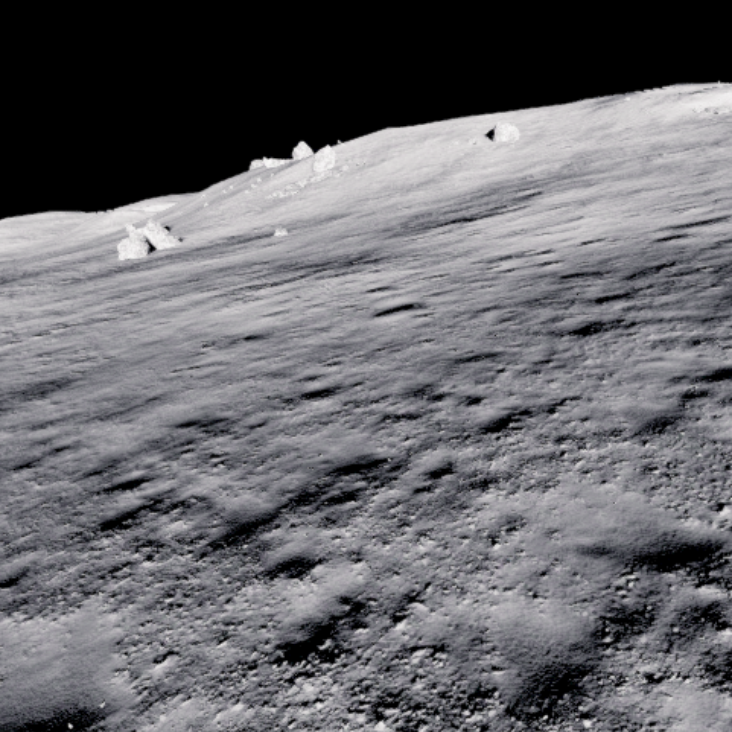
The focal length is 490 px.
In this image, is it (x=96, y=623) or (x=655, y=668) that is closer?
(x=655, y=668)

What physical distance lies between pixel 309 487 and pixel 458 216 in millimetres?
26529

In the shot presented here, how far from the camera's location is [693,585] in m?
4.28

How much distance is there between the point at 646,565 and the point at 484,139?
6449cm

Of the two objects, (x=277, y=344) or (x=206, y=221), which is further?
(x=206, y=221)

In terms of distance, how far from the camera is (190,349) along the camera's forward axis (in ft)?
51.5

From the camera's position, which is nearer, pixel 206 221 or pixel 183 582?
pixel 183 582

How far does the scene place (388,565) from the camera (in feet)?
17.6

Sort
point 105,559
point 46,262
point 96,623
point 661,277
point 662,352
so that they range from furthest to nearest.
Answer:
point 46,262 → point 661,277 → point 662,352 → point 105,559 → point 96,623

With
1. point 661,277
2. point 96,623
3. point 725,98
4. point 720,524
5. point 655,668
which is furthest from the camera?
point 725,98

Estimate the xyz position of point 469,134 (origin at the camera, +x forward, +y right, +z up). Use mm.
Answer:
(62873, 13858, 30935)

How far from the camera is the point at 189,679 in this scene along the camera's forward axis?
185 inches

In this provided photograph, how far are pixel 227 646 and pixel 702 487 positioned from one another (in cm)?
528

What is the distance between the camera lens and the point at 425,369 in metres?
10.2

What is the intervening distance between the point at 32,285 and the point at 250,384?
40707mm

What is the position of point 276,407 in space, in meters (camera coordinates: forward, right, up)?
(10.04, -1.80, -0.80)

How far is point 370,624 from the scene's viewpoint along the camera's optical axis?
4.74m

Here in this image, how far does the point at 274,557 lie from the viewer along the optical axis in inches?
233

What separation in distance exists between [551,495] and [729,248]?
40.2 ft

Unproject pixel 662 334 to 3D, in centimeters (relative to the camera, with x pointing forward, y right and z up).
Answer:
(914, 578, 64)

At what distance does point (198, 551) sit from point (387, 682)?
3167 millimetres

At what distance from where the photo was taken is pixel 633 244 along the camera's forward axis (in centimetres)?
1610

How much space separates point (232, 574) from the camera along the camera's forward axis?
230 inches
